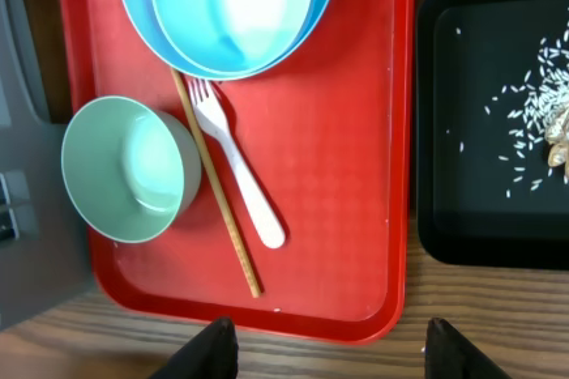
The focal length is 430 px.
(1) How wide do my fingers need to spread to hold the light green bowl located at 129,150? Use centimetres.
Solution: 11.4 cm
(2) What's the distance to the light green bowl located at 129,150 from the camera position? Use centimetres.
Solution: 38.1 cm
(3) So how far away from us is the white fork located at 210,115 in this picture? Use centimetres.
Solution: 35.0 cm
